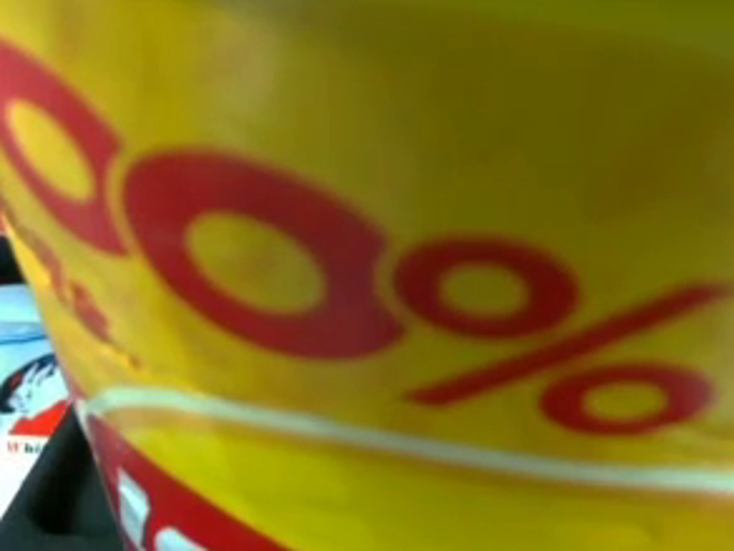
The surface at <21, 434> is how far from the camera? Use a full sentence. The surface at <21, 434> is at a depth of 62.8 centimeters.
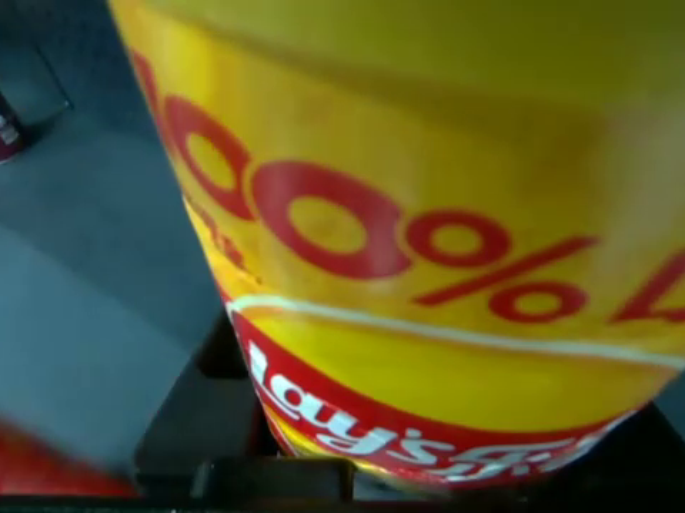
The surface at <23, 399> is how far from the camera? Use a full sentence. The surface at <23, 399> is at a depth of 30.3 centimeters.
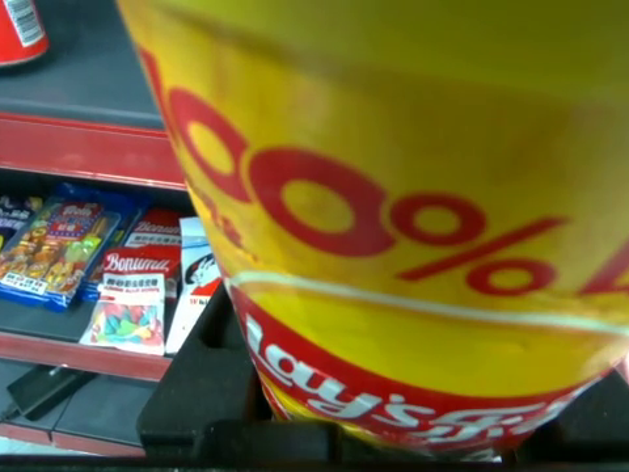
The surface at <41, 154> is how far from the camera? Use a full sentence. The surface at <41, 154> is at a depth of 32.1 centimeters.
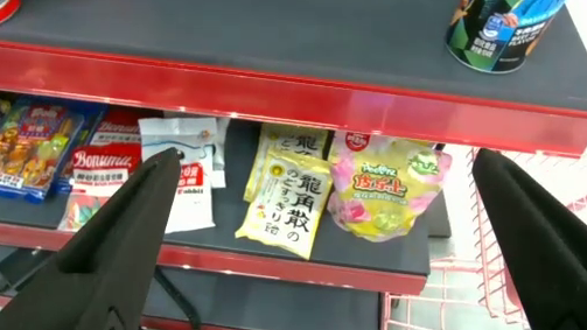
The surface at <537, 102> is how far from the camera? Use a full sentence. The surface at <537, 102> is at a depth of 29.8 centimeters.
